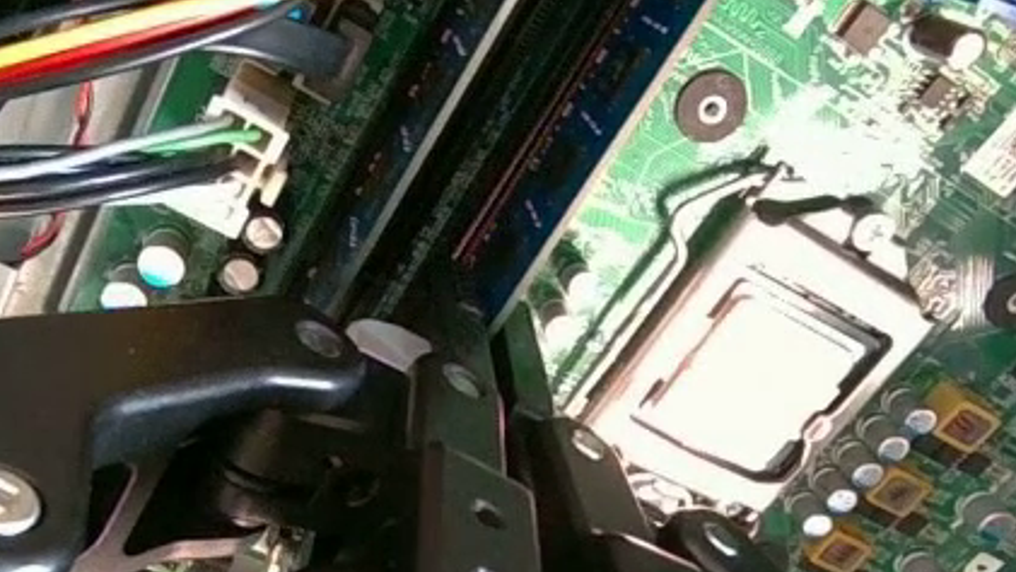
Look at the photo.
object width the processor socket seen at (771,341) = 55 mm.
